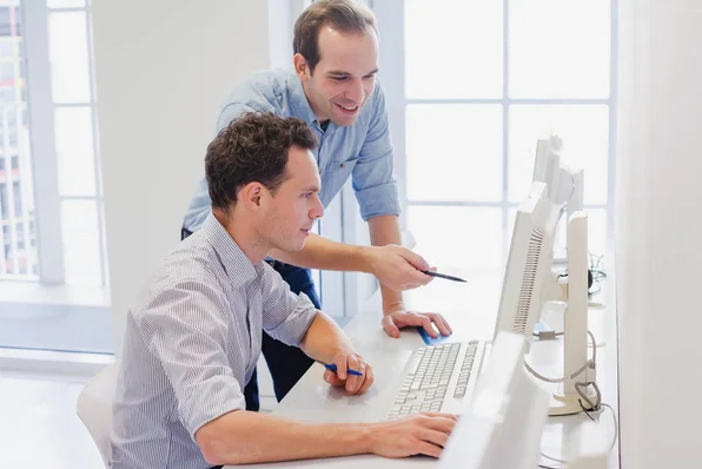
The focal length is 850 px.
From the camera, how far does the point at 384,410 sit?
60.8 inches

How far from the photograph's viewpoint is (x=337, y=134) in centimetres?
216

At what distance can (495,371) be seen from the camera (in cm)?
62

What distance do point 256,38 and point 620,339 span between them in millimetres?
1825

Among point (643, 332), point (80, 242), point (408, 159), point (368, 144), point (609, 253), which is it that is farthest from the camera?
point (80, 242)

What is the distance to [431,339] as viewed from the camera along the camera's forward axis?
77.3 inches

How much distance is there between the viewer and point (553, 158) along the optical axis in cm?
170

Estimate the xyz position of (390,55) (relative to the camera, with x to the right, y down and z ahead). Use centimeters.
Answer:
(16, -71, 336)

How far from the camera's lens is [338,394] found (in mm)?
1643

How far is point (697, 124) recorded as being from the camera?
331mm

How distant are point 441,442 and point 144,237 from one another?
7.31 ft

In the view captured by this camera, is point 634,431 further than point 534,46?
No

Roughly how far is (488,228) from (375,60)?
1.60 meters

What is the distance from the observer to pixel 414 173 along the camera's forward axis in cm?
345

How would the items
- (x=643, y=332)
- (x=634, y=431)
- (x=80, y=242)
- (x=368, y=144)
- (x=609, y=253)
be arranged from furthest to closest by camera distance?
(x=80, y=242) > (x=609, y=253) > (x=368, y=144) > (x=634, y=431) > (x=643, y=332)

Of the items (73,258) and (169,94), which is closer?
(169,94)

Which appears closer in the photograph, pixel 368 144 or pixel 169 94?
pixel 368 144

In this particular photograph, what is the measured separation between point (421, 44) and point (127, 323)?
2132mm

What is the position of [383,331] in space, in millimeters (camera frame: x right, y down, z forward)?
(79, 236, 2057)

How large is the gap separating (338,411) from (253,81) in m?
0.88

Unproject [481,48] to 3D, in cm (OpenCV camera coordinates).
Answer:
(50, -72, 328)

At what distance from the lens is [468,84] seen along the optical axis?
3320mm

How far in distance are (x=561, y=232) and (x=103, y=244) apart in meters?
2.29
